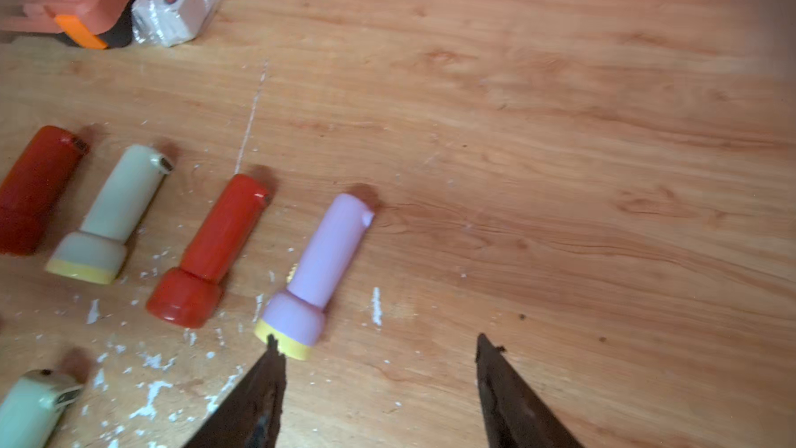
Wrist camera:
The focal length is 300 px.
The left/right gap between the gripper fingers and the lilac flashlight at (x=327, y=255) measures 4.4 cm to the left.
From the look of it, the lilac flashlight at (x=327, y=255) is 24.1 cm from the camera.
